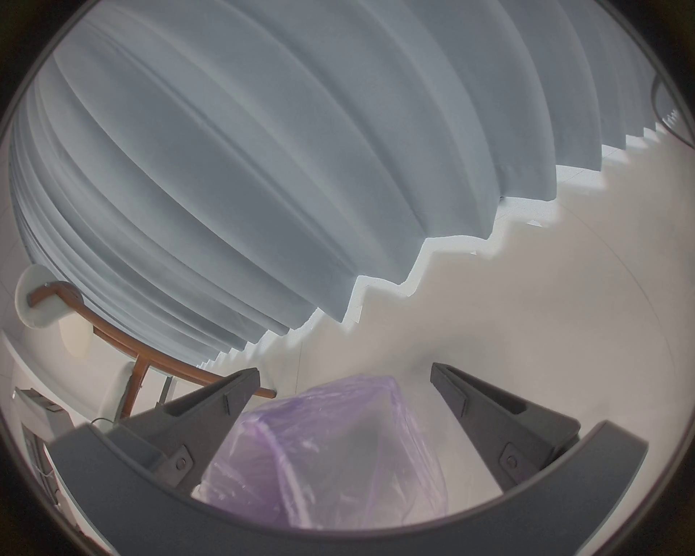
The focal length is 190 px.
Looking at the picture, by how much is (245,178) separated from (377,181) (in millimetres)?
263

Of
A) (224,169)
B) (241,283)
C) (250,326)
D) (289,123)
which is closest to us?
(289,123)

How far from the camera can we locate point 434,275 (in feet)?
1.33

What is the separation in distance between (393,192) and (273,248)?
270mm

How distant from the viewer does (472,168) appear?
23.2 centimetres

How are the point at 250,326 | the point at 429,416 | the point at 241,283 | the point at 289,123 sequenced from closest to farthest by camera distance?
the point at 289,123
the point at 429,416
the point at 241,283
the point at 250,326

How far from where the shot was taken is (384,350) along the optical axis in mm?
384

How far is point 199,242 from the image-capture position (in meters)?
0.37

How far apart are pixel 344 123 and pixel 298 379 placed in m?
0.62

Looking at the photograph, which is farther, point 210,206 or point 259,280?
point 259,280

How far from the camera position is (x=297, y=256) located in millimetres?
402

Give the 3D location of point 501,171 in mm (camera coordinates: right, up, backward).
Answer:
(319, 219, -282)

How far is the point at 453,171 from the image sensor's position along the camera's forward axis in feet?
0.82

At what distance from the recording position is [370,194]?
32.1cm

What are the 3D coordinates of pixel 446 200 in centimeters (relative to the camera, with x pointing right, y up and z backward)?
(19.0, 14.7, -31.2)

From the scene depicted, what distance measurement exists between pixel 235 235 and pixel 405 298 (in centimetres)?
38.1

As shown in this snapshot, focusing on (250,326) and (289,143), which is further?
(250,326)

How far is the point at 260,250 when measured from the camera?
341 millimetres

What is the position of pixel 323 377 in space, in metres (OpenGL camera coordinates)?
(-0.059, -0.252, -0.442)

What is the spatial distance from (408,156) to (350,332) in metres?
0.41

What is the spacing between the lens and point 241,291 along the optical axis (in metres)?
0.46

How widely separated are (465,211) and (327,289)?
345mm

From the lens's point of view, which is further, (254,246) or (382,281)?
(382,281)
